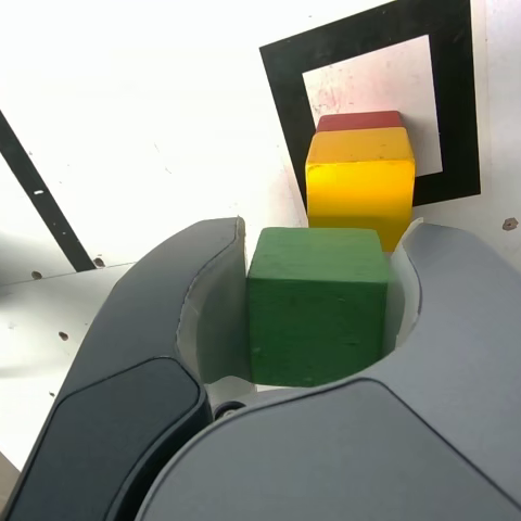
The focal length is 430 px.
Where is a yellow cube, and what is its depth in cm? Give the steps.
Location: (359, 188)
Edge pixels: (307, 189), (413, 189)
Span in the image = 413 − 307 = 106 px
True span ≈ 3.7 cm
Depth = focal length × true span / span in the image = 430 × 3.7 / 106 = 15.0 cm
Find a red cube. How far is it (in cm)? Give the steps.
Location: (359, 118)
Edge pixels: (318, 123), (401, 118)
Span in the image = √((401 − 318)² + (123 − 118)²) = 83 px
True span ≈ 4.0 cm
Depth = focal length × true span / span in the image = 430 × 4.0 / 83 = 20.7 cm
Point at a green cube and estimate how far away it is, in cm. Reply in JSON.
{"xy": [317, 306], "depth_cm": 11.6}
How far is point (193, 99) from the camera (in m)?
0.238
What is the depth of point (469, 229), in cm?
24.6
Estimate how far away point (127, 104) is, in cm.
24.8
